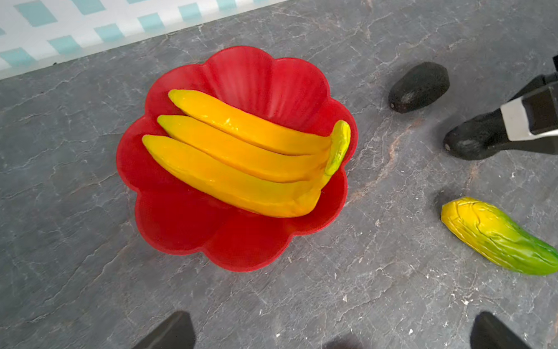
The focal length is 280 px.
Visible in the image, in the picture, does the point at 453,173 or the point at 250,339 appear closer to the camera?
the point at 250,339

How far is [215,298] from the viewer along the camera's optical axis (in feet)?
1.032

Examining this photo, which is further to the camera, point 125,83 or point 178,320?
point 125,83

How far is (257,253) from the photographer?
0.935 ft

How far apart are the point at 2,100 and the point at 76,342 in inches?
12.09

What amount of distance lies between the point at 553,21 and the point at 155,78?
67.5 centimetres

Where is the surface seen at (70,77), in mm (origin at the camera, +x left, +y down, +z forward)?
(274, -122, 436)

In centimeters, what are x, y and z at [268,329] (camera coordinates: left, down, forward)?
(0.8, 14.9, 29.8)

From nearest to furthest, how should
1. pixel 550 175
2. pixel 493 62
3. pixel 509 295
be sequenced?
pixel 509 295 < pixel 550 175 < pixel 493 62

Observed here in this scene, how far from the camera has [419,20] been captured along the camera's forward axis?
1.436 feet

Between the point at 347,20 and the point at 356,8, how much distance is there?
33 millimetres

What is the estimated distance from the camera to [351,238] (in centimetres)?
32.2

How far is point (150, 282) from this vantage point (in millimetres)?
328

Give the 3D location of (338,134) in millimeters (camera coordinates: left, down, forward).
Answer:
(-54, -33, 243)

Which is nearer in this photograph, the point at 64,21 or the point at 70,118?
the point at 70,118

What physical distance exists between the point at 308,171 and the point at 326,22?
0.281 meters

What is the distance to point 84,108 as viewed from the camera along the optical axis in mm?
417

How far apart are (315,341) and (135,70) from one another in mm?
405

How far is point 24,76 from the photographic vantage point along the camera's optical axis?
0.443 m

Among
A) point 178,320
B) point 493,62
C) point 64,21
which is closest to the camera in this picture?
point 178,320

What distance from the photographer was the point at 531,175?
326mm

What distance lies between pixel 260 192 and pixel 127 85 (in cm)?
25.5

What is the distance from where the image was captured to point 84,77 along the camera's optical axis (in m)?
0.435
